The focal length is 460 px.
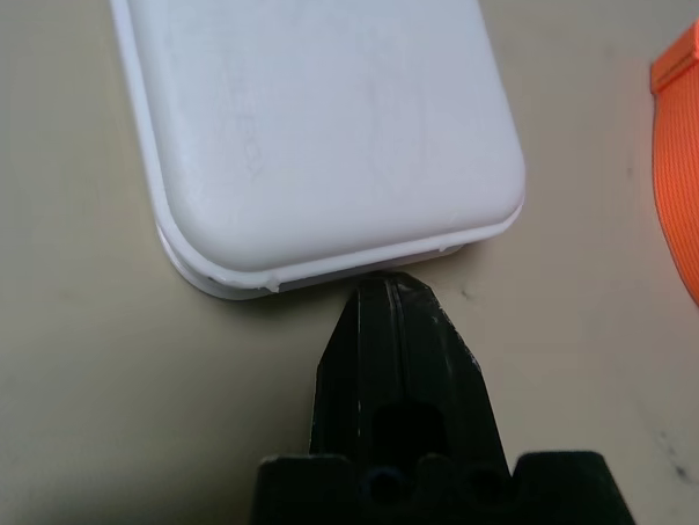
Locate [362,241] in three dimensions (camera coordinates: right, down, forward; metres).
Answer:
(0.003, -0.005, 0.108)

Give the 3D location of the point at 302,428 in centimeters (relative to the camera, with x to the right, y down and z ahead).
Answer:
(-1.3, 4.5, 12.6)

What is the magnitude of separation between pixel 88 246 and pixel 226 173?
50 mm

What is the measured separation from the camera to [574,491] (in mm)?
61

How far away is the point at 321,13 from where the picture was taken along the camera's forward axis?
11.2 cm

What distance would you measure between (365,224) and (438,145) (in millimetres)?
30

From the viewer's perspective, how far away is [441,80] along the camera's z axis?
0.397 feet

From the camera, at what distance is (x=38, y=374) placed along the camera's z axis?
11.5cm

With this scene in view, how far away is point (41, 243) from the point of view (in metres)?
0.121

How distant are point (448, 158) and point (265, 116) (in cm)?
4.6

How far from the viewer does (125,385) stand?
0.379ft

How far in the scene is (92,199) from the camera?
0.419 ft

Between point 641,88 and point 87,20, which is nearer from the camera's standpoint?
point 87,20

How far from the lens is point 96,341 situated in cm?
11.6

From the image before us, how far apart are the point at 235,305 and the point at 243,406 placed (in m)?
0.027

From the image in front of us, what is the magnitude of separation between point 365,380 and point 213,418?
5.6 cm

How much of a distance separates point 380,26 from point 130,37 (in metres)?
0.061

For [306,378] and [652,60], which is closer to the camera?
[306,378]

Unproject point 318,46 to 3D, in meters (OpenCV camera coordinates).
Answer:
(-0.007, -0.052, 0.111)

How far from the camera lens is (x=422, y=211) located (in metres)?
0.112
